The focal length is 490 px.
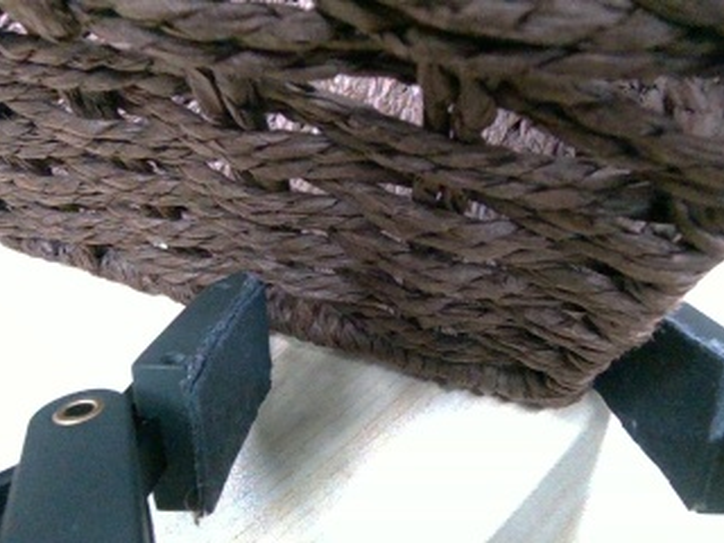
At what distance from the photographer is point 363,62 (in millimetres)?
63

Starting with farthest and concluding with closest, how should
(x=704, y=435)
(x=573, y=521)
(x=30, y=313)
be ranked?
1. (x=30, y=313)
2. (x=573, y=521)
3. (x=704, y=435)

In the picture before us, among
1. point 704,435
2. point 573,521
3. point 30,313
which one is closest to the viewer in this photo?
point 704,435

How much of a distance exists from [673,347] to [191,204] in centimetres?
8.5

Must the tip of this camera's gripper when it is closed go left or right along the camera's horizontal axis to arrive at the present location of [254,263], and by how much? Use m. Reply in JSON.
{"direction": "left", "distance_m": 0.036}

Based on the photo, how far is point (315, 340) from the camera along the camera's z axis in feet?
0.353

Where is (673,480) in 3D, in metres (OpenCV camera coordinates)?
(0.046, 0.031, 0.070)

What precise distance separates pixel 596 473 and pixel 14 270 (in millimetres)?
143

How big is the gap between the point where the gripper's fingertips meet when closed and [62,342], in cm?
8.5

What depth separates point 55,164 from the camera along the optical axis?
0.101 metres

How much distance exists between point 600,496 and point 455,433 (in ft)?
0.099

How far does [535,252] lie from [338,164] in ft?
0.115

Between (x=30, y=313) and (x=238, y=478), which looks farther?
(x=30, y=313)

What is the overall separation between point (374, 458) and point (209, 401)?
4.5 cm

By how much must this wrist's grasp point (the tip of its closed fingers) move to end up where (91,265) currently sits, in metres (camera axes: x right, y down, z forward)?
(-0.079, -0.009, 0.005)

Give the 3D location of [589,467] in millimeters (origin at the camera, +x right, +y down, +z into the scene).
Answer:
(46, 39, 96)

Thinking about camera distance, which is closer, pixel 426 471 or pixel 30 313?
pixel 426 471

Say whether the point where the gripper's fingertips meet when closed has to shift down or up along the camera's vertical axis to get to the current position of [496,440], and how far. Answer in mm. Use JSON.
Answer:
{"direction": "down", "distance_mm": 27}

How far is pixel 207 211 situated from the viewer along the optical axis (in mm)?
95

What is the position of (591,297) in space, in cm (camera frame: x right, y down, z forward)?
(3.8, 0.4, 7.9)

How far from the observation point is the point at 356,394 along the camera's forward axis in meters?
0.107

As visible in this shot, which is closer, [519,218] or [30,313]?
[519,218]

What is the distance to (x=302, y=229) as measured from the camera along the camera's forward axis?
3.62 inches

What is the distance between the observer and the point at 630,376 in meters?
0.077

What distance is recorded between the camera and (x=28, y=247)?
12.3 centimetres

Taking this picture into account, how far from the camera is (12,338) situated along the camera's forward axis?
0.387 ft

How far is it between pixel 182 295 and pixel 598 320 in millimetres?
81
